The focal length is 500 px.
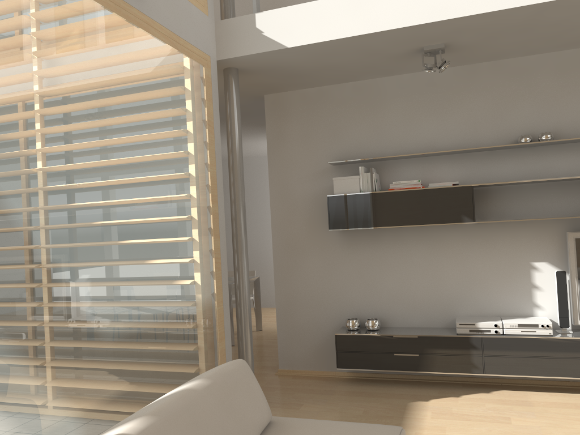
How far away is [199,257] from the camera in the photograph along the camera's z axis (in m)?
3.41

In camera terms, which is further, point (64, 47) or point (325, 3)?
point (325, 3)

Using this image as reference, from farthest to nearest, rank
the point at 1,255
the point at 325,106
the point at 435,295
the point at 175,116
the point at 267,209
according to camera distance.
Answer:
1. the point at 267,209
2. the point at 325,106
3. the point at 435,295
4. the point at 175,116
5. the point at 1,255

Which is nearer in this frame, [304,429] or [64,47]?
[304,429]

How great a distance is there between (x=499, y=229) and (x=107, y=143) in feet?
10.4

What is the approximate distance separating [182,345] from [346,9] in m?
2.52

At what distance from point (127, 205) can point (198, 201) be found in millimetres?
781

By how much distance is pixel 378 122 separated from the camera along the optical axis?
4.53m

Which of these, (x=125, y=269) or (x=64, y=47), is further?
(x=125, y=269)

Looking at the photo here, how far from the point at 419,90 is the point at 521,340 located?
7.31 ft

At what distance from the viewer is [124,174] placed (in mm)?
2698

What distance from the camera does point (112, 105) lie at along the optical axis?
104 inches

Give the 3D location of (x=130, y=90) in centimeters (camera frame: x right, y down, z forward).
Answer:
(-89, -70, 279)

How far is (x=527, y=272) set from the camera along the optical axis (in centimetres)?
413

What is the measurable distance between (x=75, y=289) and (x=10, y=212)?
48cm

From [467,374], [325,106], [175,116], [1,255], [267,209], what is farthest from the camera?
[267,209]

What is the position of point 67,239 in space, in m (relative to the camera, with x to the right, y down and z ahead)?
(-1.01, 0.10, 2.28)

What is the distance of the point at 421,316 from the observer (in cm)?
440

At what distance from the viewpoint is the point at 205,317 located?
3.45 meters

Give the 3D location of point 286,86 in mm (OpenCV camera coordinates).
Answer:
(-29, -1210, 4654)

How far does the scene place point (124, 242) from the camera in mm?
2665

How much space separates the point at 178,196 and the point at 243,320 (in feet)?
4.15

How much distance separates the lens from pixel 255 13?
12.2ft
